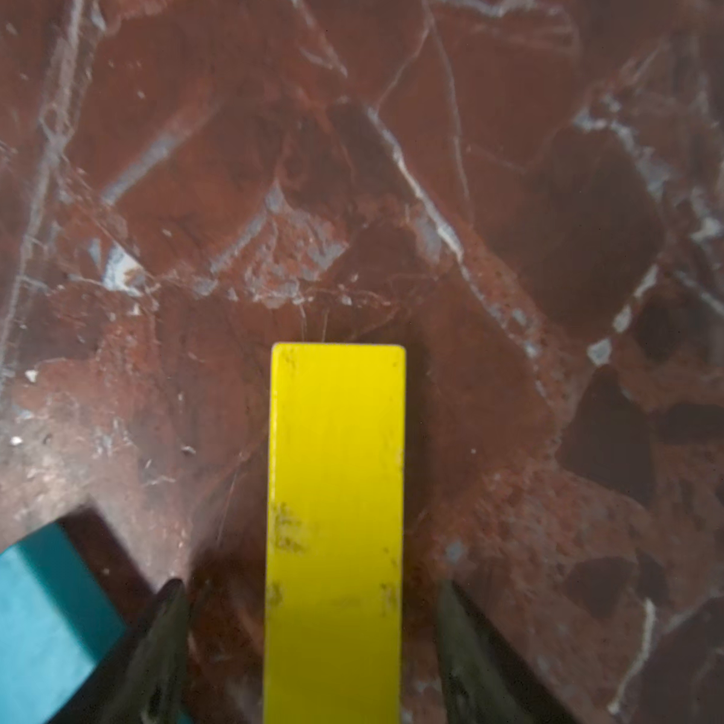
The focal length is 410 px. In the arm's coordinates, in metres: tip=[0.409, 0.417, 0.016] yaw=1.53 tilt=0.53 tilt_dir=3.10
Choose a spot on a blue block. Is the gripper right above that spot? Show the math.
Blue block: at (21, 631)
Where the gripper would land: (309, 597)
Gap right in the picture ≈ -0.059 m
Gap up in the picture ≈ -0.002 m
Picture right, in the arm's axes = (cos(yaw), sin(yaw)) = (cos(1.53), sin(1.53)) = (0.041, 0.999)
Picture up, in the arm's axes = (-sin(yaw), cos(yaw)) = (-0.999, 0.041)
Move = gap right × picture right + gap up × picture up = -0.059 × (0.041, 0.999) + (-0.002) × (-0.999, 0.041) = (0.000, -0.059) m
New position = tip + move = (0.409, 0.417) + (0.000, -0.059) = (0.409, 0.358) m
Length of the move = √(0.000² + (-0.059)²) = 0.059 m
Lined up (within 0.02 m)? 0.059 ≥ 0.02, so no
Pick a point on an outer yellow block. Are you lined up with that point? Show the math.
Outer yellow block: at (339, 385)
Where the gripper would land: (309, 597)
Gap right in the picture ≈ 0.006 m
Gap up in the picture ≈ 0.046 m
Picture right, in the arm's axes = (cos(yaw), sin(yaw)) = (cos(1.53), sin(1.53)) = (0.041, 0.999)
Picture up, in the arm's axes = (-sin(yaw), cos(yaw)) = (-0.999, 0.041)
Move = gap right × picture right + gap up × picture up = 0.006 × (0.041, 0.999) + 0.046 × (-0.999, 0.041) = (-0.046, 0.008) m
New position = tip + move = (0.409, 0.417) + (-0.046, 0.008) = (0.363, 0.425) m
Length of the move = √((-0.046)² + 0.008²) = 0.047 m
Lined up (within 0.02 m)? 0.047 ≥ 0.02, so no
